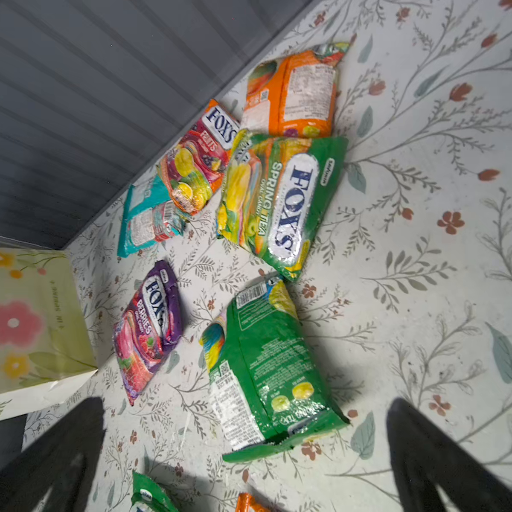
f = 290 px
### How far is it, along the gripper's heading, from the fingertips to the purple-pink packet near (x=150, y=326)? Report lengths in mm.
241 mm

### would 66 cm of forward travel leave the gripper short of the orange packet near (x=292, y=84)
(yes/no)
No

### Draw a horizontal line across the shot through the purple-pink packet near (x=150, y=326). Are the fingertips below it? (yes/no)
Yes

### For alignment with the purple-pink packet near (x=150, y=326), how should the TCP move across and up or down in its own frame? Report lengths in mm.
123 mm to the left, 173 mm down

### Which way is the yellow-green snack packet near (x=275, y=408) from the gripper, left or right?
Right

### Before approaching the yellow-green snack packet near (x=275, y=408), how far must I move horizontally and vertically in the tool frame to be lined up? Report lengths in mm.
28 mm to the right, 130 mm down

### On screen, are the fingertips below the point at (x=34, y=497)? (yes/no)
No

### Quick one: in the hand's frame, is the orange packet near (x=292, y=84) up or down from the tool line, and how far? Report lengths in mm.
97 mm up

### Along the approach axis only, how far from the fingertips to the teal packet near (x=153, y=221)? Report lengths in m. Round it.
0.37 m

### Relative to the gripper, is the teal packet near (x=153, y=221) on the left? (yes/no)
Yes

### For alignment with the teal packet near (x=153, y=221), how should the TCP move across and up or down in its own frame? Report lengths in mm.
140 mm to the left, 81 mm down

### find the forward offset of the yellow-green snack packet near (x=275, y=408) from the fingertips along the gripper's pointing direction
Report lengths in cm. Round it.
10 cm

